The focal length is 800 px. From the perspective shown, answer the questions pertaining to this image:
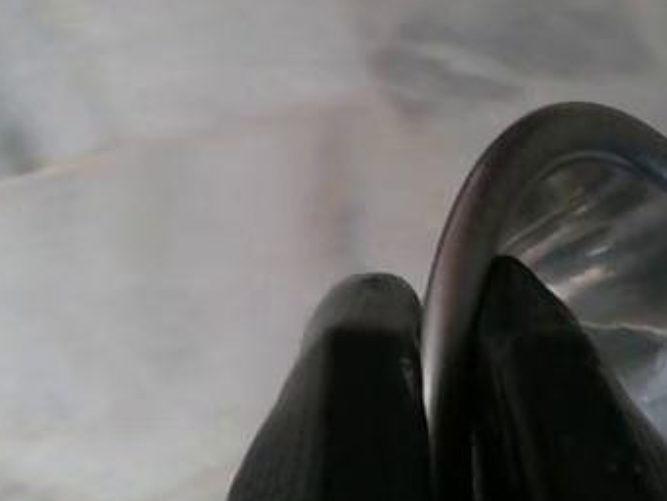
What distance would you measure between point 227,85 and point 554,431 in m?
0.73

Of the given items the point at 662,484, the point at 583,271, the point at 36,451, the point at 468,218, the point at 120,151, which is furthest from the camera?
the point at 120,151

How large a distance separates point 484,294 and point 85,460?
633 millimetres

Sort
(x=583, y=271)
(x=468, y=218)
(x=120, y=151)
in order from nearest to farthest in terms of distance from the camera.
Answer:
(x=468, y=218), (x=583, y=271), (x=120, y=151)

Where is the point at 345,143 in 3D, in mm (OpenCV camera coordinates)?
(12, -103, 757)

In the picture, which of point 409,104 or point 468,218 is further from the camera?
point 409,104

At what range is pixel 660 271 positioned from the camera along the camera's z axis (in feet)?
0.51

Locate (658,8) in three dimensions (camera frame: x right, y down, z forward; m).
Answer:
(0.328, -0.244, 0.775)

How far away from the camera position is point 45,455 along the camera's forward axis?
2.141 ft

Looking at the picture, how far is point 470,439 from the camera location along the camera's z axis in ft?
0.24

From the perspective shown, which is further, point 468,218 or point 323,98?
point 323,98

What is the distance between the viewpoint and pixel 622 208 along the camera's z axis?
148 mm

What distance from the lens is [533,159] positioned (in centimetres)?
10.6

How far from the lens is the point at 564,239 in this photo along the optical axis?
0.486 feet

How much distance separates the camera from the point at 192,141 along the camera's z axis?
0.76 meters

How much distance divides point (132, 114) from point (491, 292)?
0.72 meters

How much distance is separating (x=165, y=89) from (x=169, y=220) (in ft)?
0.42

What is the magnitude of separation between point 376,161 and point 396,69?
94 mm

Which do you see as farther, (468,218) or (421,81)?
(421,81)

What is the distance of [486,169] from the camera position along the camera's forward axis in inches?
3.82

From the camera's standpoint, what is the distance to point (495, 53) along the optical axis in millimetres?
767

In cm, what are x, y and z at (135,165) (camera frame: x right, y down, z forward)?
(-18.6, -8.1, 75.2)
